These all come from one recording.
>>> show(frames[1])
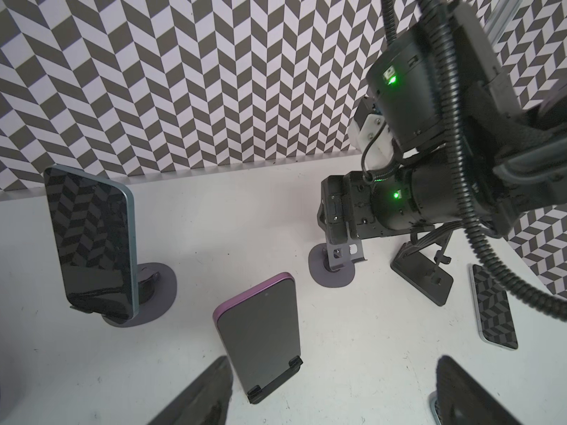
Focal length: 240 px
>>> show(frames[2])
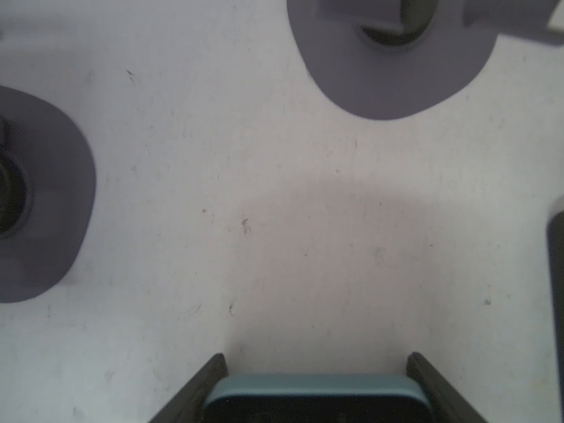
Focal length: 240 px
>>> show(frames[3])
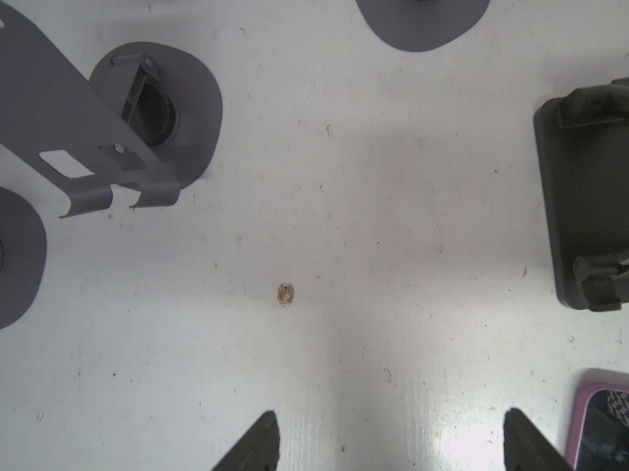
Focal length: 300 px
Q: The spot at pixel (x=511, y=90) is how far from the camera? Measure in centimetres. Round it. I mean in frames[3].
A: Roughly 16 centimetres
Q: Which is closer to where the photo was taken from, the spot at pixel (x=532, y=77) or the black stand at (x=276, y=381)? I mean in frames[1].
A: The black stand at (x=276, y=381)
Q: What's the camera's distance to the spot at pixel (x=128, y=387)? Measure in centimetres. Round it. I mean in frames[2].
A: Roughly 10 centimetres
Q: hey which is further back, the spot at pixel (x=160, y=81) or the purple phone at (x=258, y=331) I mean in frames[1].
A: The spot at pixel (x=160, y=81)
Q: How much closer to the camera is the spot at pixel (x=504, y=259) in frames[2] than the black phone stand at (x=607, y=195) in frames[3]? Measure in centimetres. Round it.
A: 5 centimetres
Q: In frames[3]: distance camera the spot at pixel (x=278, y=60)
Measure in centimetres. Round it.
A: Roughly 20 centimetres
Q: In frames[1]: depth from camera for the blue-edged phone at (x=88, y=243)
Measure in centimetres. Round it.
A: Roughly 27 centimetres
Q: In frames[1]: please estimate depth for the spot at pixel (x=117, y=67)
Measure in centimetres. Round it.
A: Roughly 39 centimetres
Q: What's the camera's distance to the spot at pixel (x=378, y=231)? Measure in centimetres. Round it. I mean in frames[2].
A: Roughly 9 centimetres
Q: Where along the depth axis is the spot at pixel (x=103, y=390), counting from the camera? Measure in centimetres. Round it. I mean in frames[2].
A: Roughly 11 centimetres
